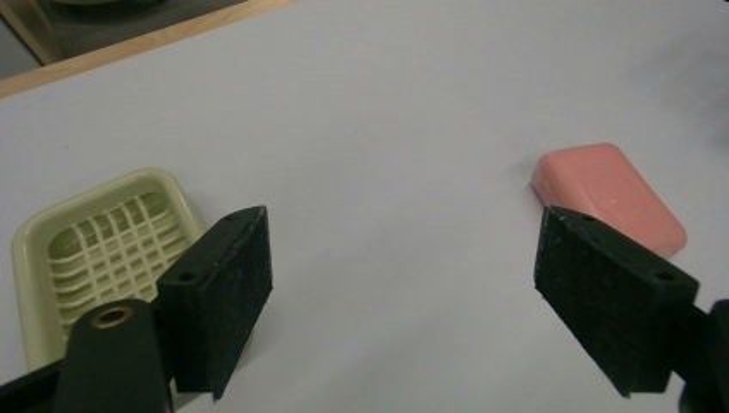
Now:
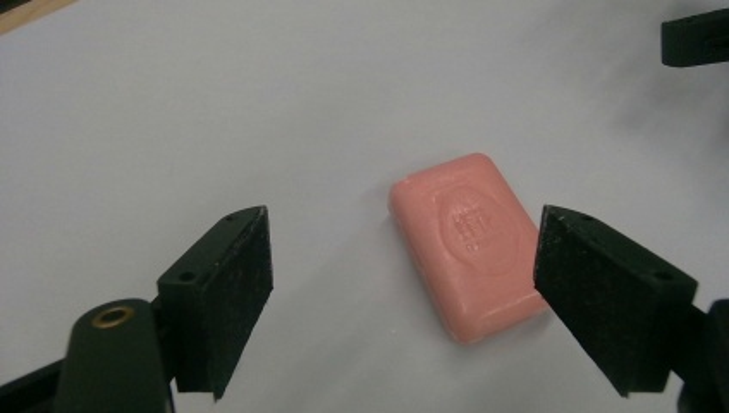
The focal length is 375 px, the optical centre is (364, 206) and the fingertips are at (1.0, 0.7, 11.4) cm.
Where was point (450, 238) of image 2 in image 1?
[593, 193]
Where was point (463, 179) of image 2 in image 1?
[598, 158]
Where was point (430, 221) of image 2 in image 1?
[576, 181]
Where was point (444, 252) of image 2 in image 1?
[588, 201]
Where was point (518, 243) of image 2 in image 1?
[645, 202]
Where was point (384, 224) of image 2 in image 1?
[524, 189]
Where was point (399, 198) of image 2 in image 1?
[549, 164]
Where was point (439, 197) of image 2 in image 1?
[581, 166]
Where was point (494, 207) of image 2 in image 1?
[624, 179]
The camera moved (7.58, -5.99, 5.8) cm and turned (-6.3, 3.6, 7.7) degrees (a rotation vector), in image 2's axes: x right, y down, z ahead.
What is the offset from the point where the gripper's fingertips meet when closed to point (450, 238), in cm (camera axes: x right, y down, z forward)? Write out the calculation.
Match in image 1: (593, 193)
Lens distortion: small
With the camera's turn undone = (593, 193) rotated by (6.3, -3.6, -7.7) degrees = (558, 124)
Disparity in y = 124 - 238 = -114 px
Pixels from centre = 124 - 206 = -82 px
Depth = (focal length * move down - pixels from centre * move ahead) / disparity = (375 * (-5.99) - (-82) * 5.8) / (-114) = (-2246.25 - (-475.6)) / (-114) = -1770.65 / (-114) = 15.5 cm
Right of the camera = (x - centre x) * depth / focal length = (450 - 364) * 15.5 / 375 = 3.6 cm
Down from the camera = (y - centre y) * depth / focal length = (238 - 206) * 15.5 / 375 = 1.3 cm
Offset = (right, down, depth) - fingertips = (3.6, 1.3, 15.5) - (1.0, 0.7, 11.4) = (2.6, 0.6, 4.1) cm
Between the fingers? no
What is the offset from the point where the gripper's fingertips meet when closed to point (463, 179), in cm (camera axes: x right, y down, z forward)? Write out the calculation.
Match in image 1: (598, 158)
Lens distortion: small
With the camera's turn undone = (598, 158) rotated by (6.3, -3.6, -7.7) degrees = (561, 89)
Disparity in x = 561 - 463 = 98 px
Pixels from centre = 561 - 364 = 197 px
Depth = (focal length * move right - pixels from centre * move ahead) / disparity = (375 * 7.58 - 197 * 5.8) / 98 = (2842.5 - 1142.6) / 98 = 1699.9 / 98 = 17.3 cm
Right of the camera = (x - centre x) * depth / focal length = (463 - 364) * 17.3 / 375 = 4.6 cm
Down from the camera = (y - centre y) * depth / focal length = (179 - 206) * 17.3 / 375 = -1.2 cm
Offset = (right, down, depth) - fingertips = (4.6, -1.2, 17.3) - (1.0, 0.7, 11.4) = (3.6, -1.9, 5.9) cm
Between the fingers? no
